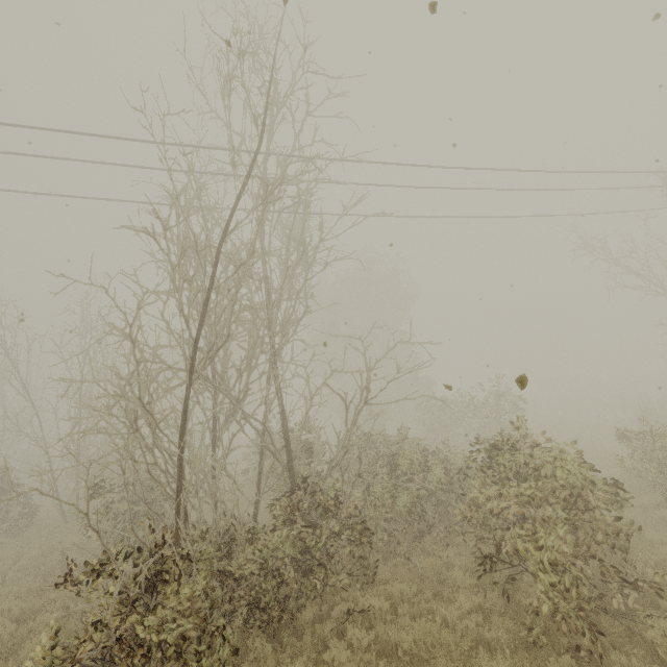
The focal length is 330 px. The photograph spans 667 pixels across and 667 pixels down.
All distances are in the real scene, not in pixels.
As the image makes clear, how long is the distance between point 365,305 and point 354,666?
28.5 m

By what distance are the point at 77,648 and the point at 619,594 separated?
26.6ft

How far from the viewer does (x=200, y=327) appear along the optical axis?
4.99 meters

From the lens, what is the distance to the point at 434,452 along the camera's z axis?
1149 centimetres

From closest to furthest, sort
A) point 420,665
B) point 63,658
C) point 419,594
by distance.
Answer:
point 63,658 < point 420,665 < point 419,594

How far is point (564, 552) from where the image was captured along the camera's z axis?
5.34 metres

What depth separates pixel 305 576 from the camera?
7.53 meters

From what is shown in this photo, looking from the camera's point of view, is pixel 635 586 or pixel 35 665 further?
pixel 35 665

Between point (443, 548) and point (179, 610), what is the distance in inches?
263

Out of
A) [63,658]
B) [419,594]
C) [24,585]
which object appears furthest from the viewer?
[24,585]

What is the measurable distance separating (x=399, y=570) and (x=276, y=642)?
9.02 ft

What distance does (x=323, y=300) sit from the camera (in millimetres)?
33094

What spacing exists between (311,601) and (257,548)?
1.73 meters

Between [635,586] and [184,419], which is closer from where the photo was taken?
[184,419]

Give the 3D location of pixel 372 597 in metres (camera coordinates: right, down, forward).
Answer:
(0.74, 4.97, 6.27)

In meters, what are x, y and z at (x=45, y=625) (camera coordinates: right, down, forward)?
(-6.13, 6.22, 7.09)

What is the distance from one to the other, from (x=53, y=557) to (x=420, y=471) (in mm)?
11955

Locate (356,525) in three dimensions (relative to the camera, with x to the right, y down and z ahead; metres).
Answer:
(0.49, 4.05, 7.02)

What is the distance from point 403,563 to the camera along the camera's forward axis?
8.29 m

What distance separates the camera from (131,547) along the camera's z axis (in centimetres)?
530
